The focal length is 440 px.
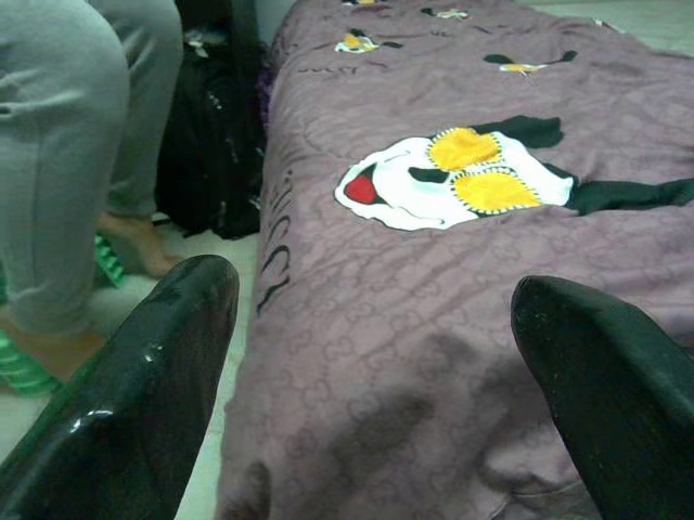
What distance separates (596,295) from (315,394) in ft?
0.504

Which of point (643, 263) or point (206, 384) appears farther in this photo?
point (643, 263)

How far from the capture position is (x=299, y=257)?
317mm

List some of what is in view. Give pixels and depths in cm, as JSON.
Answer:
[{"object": "dark bag", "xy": [211, 140], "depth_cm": 99.5}]

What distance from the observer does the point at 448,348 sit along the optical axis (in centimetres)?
19.7

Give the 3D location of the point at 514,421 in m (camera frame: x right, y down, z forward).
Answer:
(0.076, 0.076, 0.202)

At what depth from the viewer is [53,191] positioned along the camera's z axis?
0.499m

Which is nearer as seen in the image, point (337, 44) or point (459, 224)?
point (459, 224)

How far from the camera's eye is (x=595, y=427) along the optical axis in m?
0.071

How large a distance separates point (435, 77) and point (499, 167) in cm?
32.6

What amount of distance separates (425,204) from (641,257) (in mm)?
150

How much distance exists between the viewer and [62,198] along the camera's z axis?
1.671 ft

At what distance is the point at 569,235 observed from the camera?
10.33 inches

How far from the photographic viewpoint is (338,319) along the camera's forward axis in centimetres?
23.5

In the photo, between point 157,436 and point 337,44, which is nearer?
point 157,436

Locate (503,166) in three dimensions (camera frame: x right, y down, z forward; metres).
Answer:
(0.134, -0.079, 0.383)

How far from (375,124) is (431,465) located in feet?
1.276

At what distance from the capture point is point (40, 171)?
48.3cm
